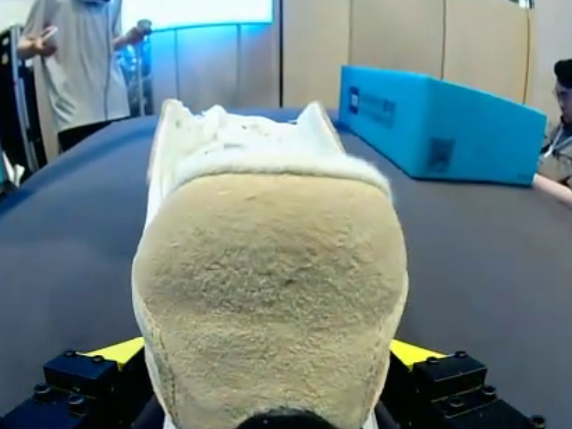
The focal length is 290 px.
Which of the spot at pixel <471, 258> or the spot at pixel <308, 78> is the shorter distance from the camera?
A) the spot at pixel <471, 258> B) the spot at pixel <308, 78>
A) the spot at pixel <471, 258>
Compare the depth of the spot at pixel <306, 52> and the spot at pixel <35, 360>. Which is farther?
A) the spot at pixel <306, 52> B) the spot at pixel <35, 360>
A) the spot at pixel <306, 52>
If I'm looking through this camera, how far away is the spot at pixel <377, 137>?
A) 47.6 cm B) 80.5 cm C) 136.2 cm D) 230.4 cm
A) 47.6 cm
